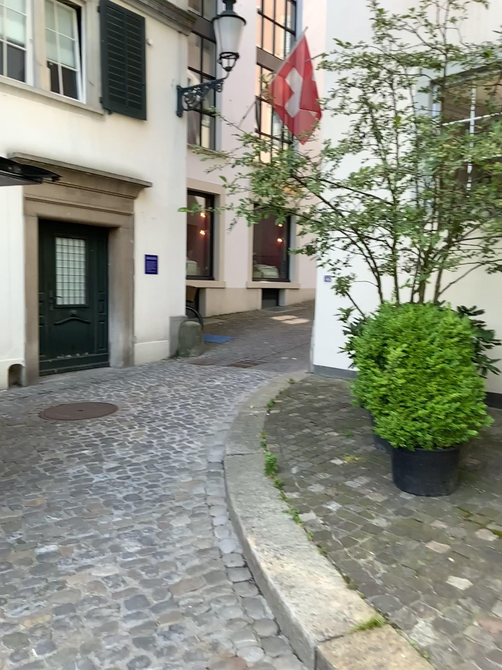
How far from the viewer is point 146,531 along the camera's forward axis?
2.94m

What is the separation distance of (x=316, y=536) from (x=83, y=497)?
4.80 feet

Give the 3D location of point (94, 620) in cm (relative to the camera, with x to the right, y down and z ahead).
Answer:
(-62, 112, 218)

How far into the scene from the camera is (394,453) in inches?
132

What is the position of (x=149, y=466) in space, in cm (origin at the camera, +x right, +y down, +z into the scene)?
(-72, 92, 388)

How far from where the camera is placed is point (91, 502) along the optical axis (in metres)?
3.27

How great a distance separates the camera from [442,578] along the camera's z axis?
2309mm

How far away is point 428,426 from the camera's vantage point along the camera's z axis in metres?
3.05

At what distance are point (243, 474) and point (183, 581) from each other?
1137 mm

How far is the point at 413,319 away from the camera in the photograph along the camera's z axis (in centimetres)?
313

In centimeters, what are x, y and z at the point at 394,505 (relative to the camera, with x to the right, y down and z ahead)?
(77, 93, 301)

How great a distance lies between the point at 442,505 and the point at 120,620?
5.78 feet

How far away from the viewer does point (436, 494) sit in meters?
3.10

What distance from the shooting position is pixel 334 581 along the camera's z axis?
2309 mm

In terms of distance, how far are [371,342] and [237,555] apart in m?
1.37

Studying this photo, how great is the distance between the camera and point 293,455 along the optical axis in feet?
12.6
